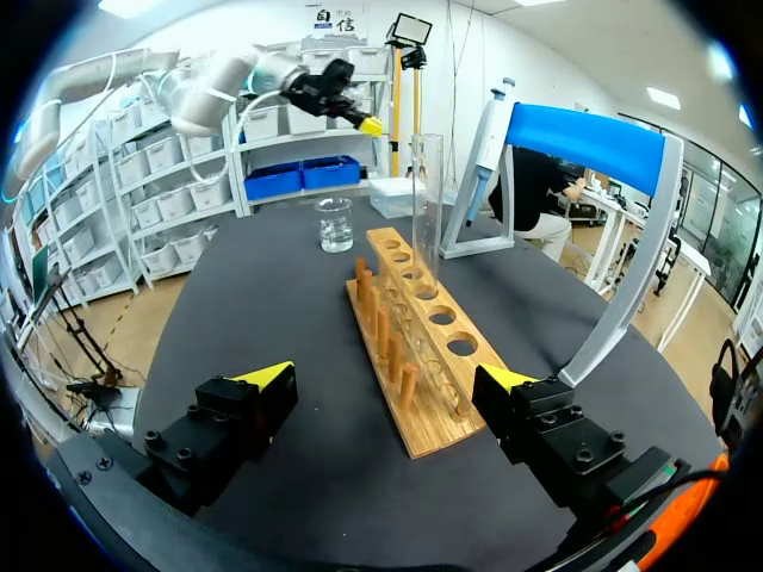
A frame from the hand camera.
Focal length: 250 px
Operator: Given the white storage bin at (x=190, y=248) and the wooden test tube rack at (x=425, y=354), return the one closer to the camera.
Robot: wooden test tube rack
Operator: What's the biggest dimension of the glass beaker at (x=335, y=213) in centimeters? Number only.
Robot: 9.8
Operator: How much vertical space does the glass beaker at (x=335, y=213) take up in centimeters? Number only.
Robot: 8.0
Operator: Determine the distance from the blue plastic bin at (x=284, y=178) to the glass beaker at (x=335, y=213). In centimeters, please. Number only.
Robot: 144.8
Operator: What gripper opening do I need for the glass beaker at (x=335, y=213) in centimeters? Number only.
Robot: 5.6
